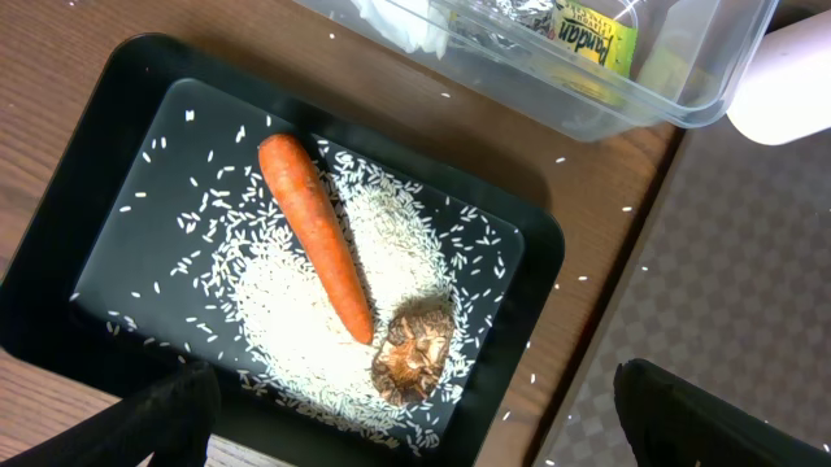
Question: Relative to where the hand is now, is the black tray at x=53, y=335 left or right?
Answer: Left

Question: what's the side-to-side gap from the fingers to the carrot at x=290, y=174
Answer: Left 72 mm

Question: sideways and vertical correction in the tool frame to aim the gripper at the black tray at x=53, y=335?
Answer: Left 211 mm, then down 87 mm

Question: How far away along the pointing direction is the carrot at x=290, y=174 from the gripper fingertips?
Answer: 159 mm

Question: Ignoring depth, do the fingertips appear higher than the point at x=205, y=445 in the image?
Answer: Yes

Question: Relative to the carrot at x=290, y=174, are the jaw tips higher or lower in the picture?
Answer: Lower

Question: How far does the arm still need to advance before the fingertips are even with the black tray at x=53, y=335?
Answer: 120 mm

